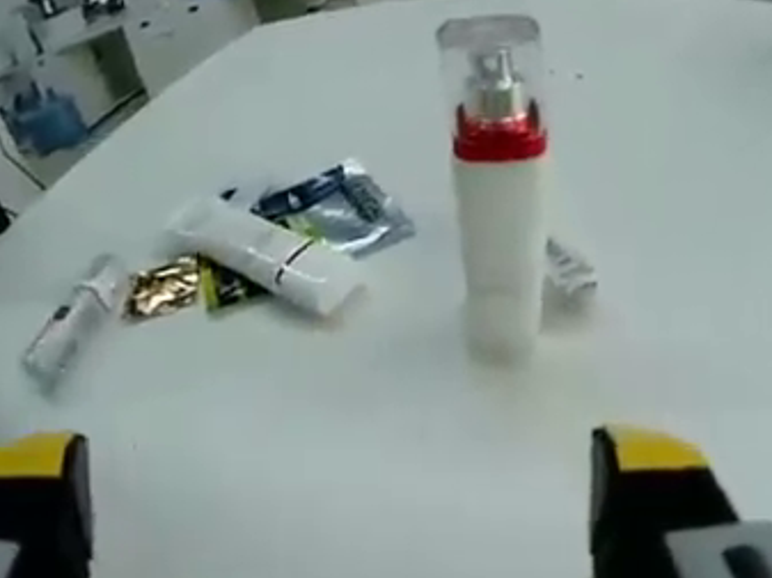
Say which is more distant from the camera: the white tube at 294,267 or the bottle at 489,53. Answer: The white tube
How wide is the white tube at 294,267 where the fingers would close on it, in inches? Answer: Roughly 1.6 inches
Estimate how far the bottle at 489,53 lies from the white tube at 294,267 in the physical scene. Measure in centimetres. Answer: Roughly 18.3 centimetres
